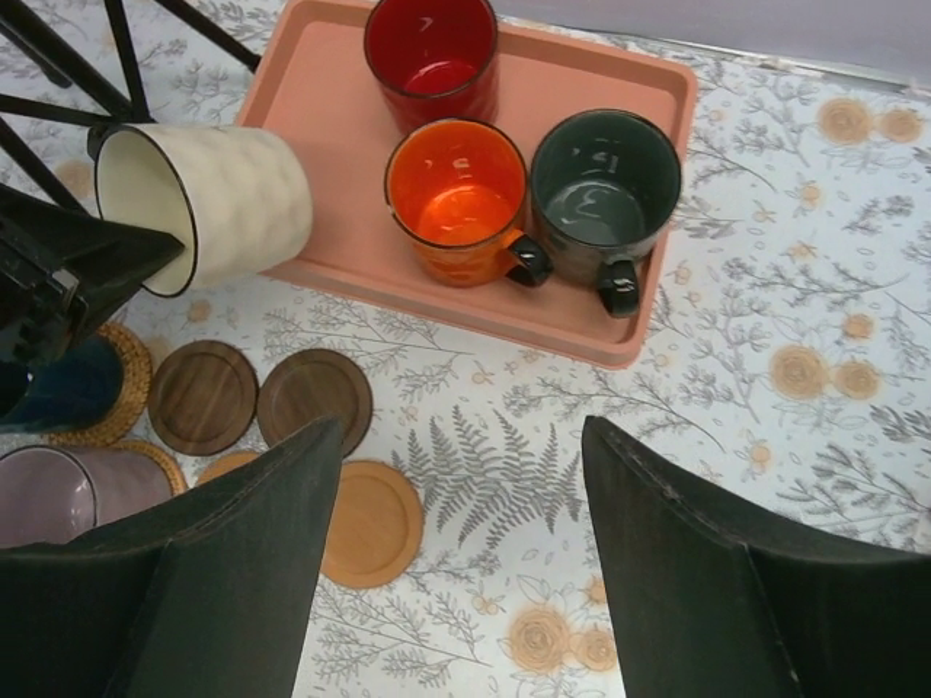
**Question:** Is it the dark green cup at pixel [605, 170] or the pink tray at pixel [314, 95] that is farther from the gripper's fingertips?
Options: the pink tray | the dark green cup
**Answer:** the pink tray

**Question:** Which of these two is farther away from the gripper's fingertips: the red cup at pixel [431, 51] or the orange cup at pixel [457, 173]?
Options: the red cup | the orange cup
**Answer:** the red cup

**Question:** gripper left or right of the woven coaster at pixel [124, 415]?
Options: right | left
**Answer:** right

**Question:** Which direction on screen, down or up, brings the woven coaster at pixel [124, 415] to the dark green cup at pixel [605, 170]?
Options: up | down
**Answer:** up

